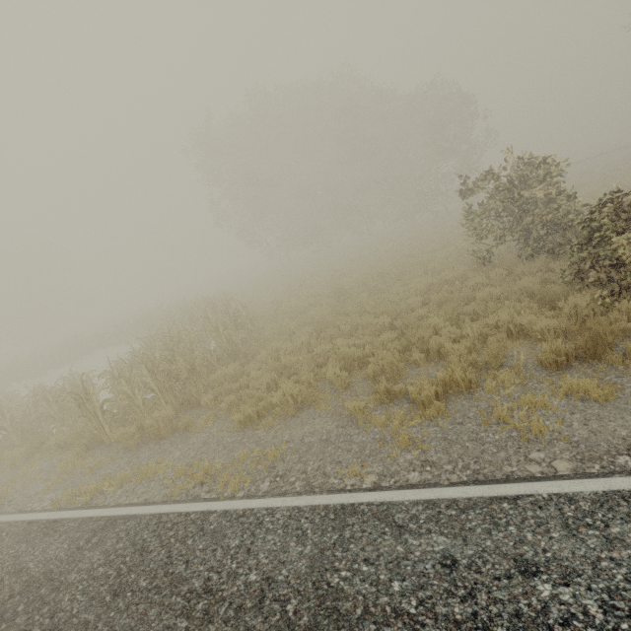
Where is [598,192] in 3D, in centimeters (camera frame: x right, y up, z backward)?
(1450, 628, -1614)

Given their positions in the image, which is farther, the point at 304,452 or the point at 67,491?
the point at 67,491

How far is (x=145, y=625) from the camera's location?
338 cm

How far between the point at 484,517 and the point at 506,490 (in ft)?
1.47

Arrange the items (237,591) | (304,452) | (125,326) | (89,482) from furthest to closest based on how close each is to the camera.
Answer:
(125,326) > (89,482) > (304,452) > (237,591)

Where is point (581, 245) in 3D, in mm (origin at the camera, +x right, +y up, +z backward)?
(5642, 1476, -6699)

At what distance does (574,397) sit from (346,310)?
863cm

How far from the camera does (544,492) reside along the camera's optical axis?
11.1 ft

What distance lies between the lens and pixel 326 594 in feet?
10.2

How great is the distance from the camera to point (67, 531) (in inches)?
210

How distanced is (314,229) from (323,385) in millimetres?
26947

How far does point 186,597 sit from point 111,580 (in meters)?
1.34

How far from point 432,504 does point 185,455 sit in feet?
16.9

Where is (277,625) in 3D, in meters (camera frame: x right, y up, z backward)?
(-0.36, -2.93, -2.98)

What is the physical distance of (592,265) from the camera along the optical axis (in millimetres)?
6926

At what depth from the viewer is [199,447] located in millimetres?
6832

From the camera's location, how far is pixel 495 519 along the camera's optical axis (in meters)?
3.29

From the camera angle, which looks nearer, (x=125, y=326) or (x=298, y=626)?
(x=298, y=626)

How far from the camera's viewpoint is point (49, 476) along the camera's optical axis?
782cm

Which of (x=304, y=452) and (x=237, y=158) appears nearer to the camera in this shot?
(x=304, y=452)

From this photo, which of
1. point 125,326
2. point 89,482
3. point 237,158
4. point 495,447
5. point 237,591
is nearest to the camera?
point 237,591

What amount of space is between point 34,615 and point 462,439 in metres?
6.05

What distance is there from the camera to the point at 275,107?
32250 millimetres
